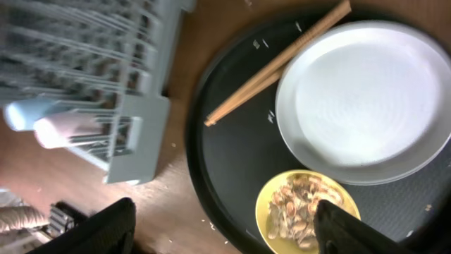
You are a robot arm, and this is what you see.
Q: Is the plate at [363, 101]'s pixel x-coordinate greater than half the image width?
A: yes
Q: To shove the plate at [363, 101] toward the middle of the image, which side of it do you press on, right or left?
A: right
